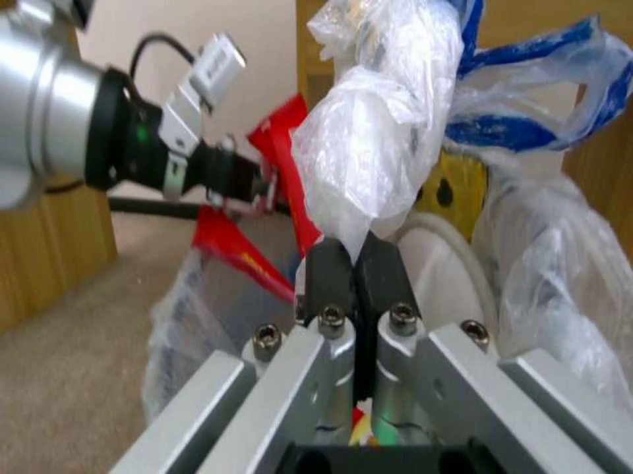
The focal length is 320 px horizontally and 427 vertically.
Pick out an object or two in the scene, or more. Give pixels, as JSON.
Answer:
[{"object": "crumpled white plastic bag", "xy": [370, 145]}]

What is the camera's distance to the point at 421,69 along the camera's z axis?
13.4cm

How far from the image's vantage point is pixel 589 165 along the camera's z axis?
1.822 ft

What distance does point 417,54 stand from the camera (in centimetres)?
13.4
